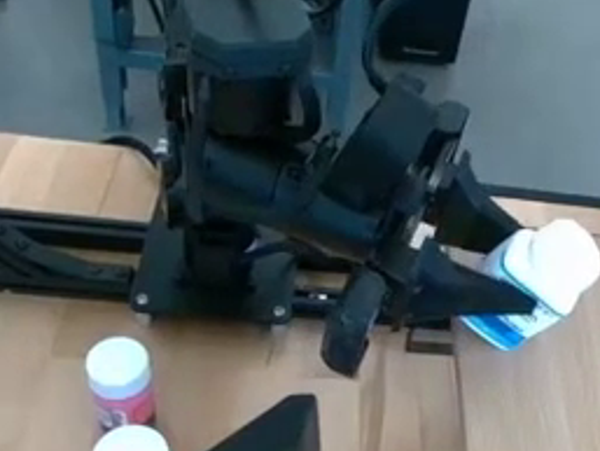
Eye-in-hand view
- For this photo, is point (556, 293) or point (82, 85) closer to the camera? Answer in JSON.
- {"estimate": "point (556, 293)"}
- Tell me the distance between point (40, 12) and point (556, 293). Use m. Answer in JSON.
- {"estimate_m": 2.10}
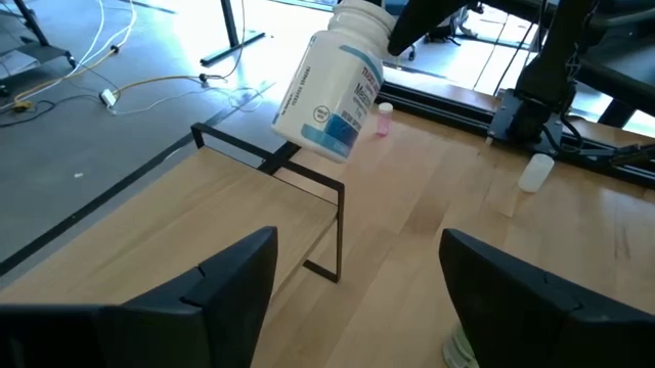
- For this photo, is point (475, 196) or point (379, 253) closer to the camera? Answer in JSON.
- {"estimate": "point (379, 253)"}
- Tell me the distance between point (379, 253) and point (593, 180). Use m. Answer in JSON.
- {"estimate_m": 0.44}
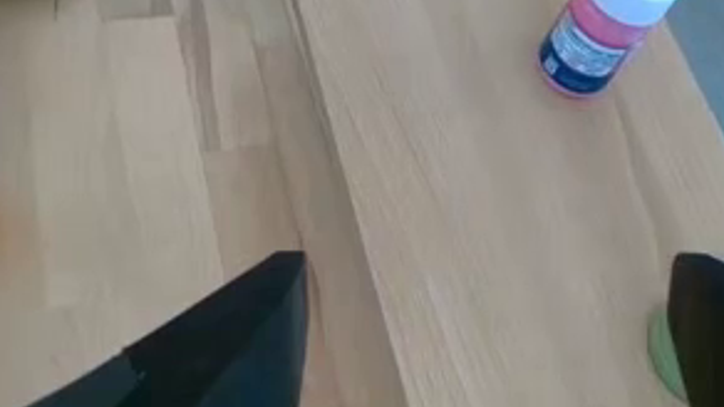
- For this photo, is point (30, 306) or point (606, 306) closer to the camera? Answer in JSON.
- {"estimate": "point (606, 306)"}
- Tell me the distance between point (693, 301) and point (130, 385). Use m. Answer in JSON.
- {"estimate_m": 0.06}
